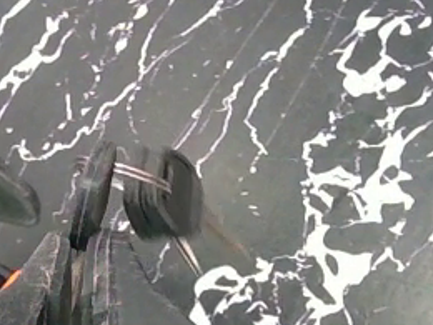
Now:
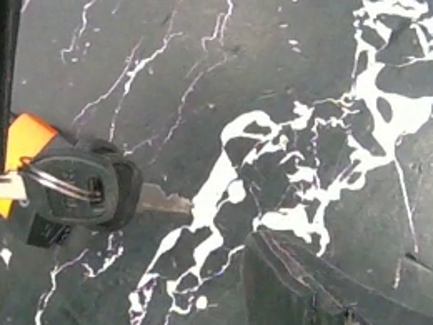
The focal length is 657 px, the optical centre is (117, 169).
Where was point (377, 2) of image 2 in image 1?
[319, 174]
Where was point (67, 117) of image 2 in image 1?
hidden
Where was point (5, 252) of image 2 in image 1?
out of view
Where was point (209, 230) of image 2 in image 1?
out of view
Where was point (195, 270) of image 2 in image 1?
out of view
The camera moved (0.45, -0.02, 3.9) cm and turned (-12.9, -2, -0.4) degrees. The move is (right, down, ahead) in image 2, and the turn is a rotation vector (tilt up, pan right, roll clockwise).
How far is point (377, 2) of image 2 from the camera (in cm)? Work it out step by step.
In image 1: (319, 174)
Lens distortion: small
Without the rotation = (319, 174) rotated by (12.9, 2, 0.4) degrees = (350, 25)
Disparity in x = 350 - 377 = -27 px
Pixels from centre = 350 - 117 = 233 px
Depth = (focal length * move right - pixels from centre * move ahead) / disparity = (657 * 0.45 - 233 * 3.9) / (-27) = (295.65 - 908.7) / (-27) = -613.05 / (-27) = 22.7 cm
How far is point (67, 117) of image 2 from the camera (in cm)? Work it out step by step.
In image 1: hidden, so can't triangulate
Depth ~ 29.4 cm
